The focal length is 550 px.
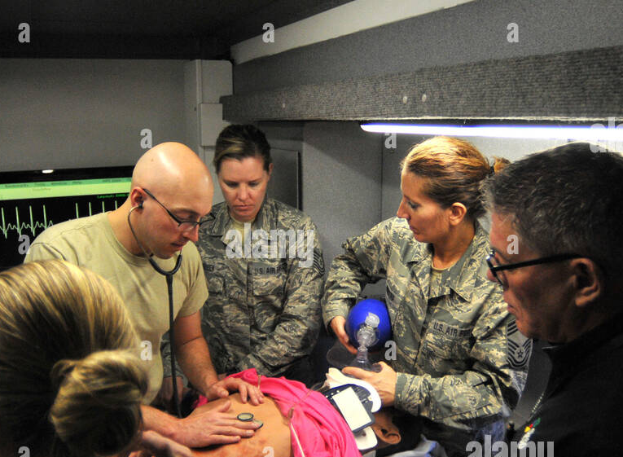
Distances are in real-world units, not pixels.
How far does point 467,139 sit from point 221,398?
1694 mm

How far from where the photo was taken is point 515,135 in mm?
1628

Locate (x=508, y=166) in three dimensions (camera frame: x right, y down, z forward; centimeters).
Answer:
(42, -13, 124)

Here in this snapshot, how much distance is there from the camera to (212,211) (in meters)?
2.54

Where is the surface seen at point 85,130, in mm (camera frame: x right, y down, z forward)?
(-1331, -569, 3206)

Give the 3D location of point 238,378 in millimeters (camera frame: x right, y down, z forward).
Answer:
(-244, 496, 1760)

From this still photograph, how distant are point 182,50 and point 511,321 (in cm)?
253

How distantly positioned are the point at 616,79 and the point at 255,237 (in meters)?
1.70

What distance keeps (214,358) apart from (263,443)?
3.58 ft

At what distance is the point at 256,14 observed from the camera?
2.49 m

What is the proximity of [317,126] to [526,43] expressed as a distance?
1.51 m

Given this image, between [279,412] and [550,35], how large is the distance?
3.82 ft

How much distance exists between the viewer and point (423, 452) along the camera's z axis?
1.78 metres

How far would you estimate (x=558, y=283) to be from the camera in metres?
1.12

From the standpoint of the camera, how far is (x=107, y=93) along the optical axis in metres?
3.25

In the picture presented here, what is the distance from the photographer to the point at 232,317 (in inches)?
96.4

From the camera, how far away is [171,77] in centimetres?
338

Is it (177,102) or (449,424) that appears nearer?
(449,424)

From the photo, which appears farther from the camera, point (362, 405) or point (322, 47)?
point (322, 47)

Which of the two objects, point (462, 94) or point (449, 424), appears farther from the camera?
point (449, 424)

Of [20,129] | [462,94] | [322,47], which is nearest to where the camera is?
[462,94]

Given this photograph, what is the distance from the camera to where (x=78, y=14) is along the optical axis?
8.14ft

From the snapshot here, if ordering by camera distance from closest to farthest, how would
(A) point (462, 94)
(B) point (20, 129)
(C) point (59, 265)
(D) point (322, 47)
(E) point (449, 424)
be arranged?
(C) point (59, 265), (A) point (462, 94), (E) point (449, 424), (D) point (322, 47), (B) point (20, 129)
